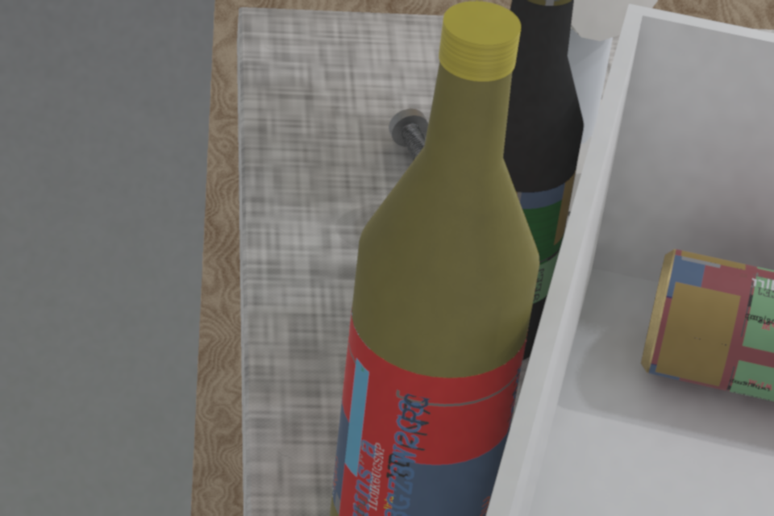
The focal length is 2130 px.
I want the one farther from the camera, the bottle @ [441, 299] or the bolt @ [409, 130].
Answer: bolt
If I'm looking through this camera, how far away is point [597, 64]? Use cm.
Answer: 118.1
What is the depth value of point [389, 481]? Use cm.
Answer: 92.8
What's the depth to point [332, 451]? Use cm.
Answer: 105.7
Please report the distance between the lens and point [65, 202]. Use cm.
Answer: 238.9
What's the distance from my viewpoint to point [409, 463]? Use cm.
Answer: 91.8
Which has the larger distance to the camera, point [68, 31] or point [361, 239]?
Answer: point [68, 31]
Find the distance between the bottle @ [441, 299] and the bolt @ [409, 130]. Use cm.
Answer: 39.3
